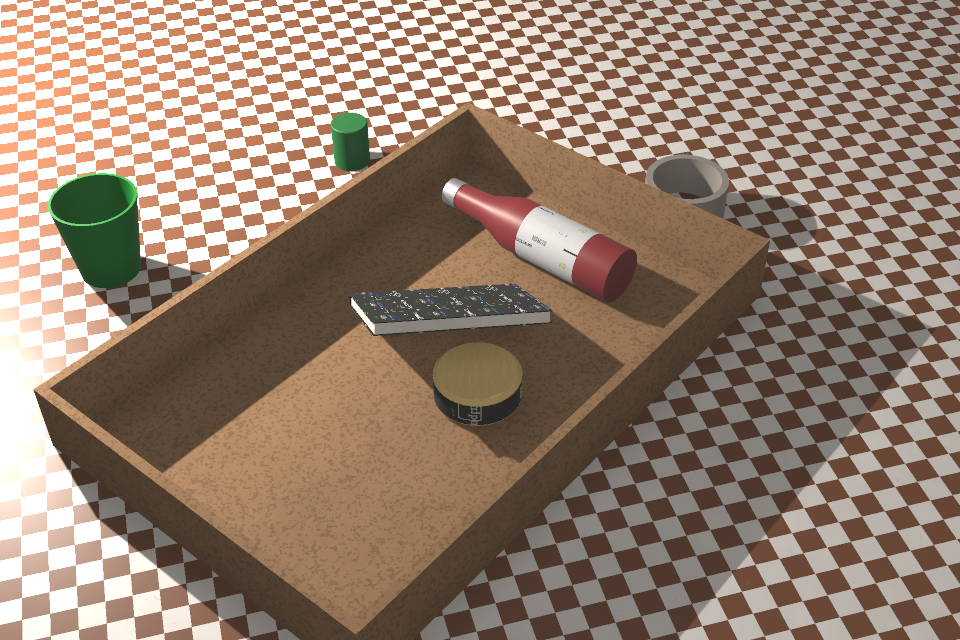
The photo places the cylinder at pixel (350, 141) at a depth of 147 cm.
The photo places the spot at (838, 447) at a depth of 117 cm.
The photo places the book at pixel (447, 309) at a depth of 122 cm.
